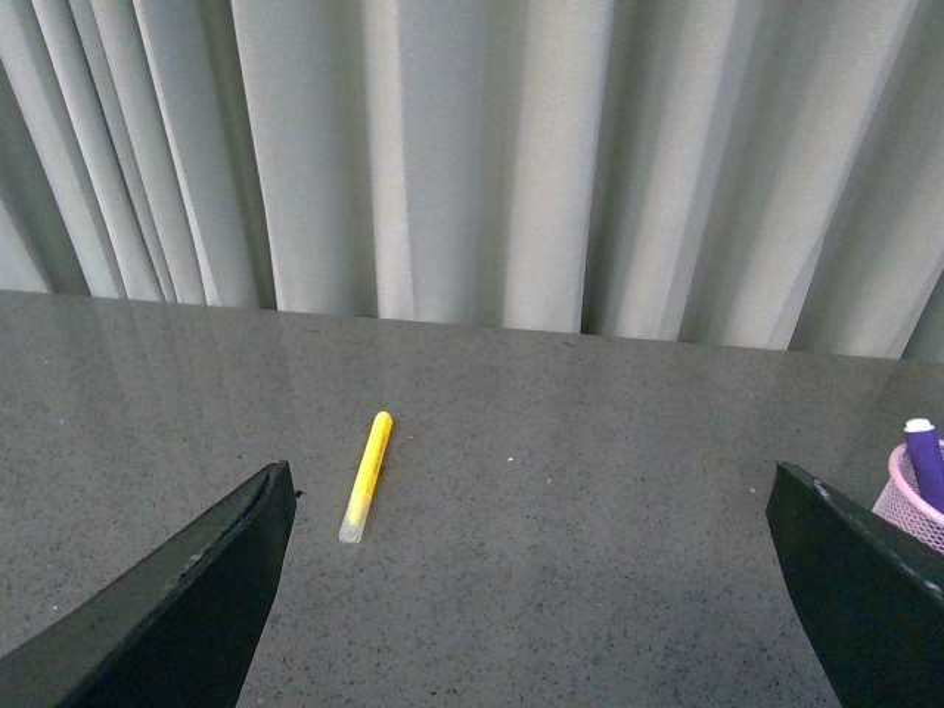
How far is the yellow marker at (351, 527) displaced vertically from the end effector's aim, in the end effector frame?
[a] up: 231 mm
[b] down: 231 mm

[b] down: 231 mm

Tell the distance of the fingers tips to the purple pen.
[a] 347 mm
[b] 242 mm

[a] 347 mm

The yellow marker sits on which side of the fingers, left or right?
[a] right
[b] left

[b] left

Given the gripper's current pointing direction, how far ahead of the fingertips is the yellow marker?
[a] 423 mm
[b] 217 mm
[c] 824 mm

[b] 217 mm

